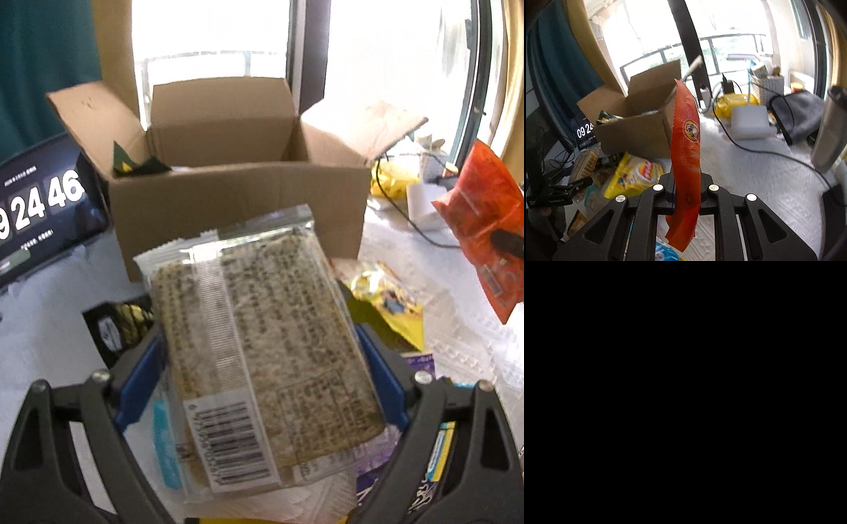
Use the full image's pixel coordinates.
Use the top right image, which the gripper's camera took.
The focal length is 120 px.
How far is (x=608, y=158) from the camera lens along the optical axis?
11.98 inches

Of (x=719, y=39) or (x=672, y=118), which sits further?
(x=719, y=39)

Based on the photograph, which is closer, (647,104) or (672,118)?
(672,118)

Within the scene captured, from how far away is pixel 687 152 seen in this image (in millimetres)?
71

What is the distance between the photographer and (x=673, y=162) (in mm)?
70

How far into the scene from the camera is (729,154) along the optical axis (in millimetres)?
266

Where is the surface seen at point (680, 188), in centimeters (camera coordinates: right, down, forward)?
(-0.3, 3.4, 6.9)

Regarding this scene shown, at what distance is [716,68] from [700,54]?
1.514 metres

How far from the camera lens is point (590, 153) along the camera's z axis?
0.190m

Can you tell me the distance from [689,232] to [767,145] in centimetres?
26.0

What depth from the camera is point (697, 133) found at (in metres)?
0.078

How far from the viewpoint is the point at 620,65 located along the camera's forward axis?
1.660m

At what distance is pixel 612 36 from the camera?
124.4 cm

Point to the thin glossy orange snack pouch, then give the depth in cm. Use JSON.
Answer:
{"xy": [687, 140], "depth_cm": 7.3}

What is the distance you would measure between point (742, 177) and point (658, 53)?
1.955m

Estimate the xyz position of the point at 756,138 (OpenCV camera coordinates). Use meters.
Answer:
(0.173, 0.018, 0.264)

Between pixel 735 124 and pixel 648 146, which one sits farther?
pixel 648 146

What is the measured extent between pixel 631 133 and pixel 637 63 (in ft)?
6.183
